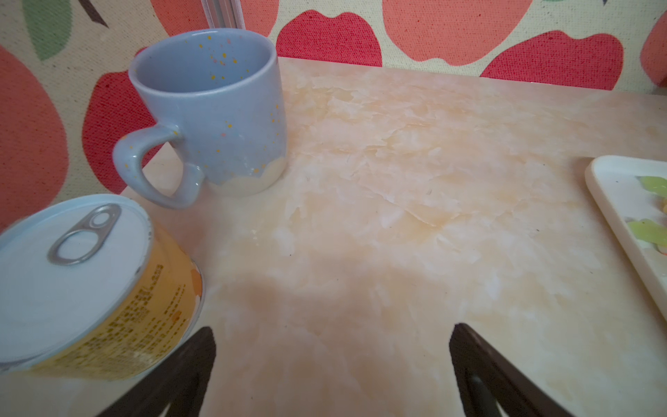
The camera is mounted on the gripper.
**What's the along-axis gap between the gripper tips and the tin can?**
0.013 meters

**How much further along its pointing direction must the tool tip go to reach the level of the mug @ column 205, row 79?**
0.153 meters

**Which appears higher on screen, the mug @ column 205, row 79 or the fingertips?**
the mug @ column 205, row 79

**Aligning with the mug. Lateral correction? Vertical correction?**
left: 0.102 meters / up: 0.088 meters

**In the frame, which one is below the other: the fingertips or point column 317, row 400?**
point column 317, row 400

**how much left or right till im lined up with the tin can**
left: 0.098 meters

